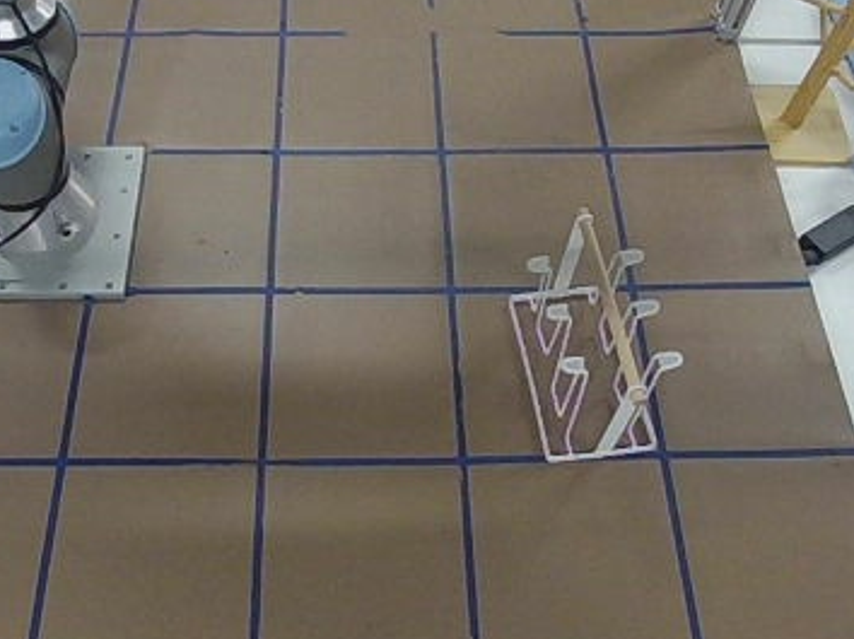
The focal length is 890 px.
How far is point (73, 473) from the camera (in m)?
1.056
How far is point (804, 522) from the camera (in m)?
1.018
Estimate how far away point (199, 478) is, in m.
1.051
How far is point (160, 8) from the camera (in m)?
1.445
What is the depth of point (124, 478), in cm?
105.2
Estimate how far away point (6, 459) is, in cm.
106.1
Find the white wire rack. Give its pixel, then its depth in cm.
(592, 374), 111.0 cm
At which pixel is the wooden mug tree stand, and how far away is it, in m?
(797, 124), 1.397 m
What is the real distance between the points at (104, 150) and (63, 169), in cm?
16.5
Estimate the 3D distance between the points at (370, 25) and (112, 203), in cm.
51.6
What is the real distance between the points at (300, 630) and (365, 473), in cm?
19.3
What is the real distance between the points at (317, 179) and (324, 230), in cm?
9.0
